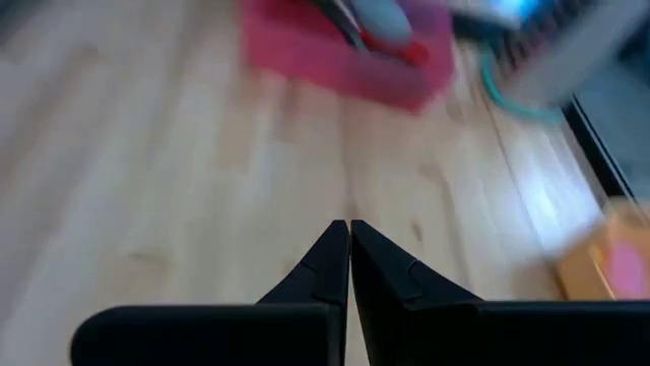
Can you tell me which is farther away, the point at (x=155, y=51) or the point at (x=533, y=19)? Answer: point at (x=533, y=19)
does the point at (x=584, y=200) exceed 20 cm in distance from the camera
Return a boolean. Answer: true
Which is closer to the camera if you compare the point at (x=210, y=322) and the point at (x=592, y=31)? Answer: point at (x=210, y=322)
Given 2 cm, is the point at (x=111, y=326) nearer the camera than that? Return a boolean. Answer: false
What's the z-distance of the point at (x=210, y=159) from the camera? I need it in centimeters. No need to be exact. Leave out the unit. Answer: 32
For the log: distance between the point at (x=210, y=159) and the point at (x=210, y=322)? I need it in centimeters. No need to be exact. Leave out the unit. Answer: 30
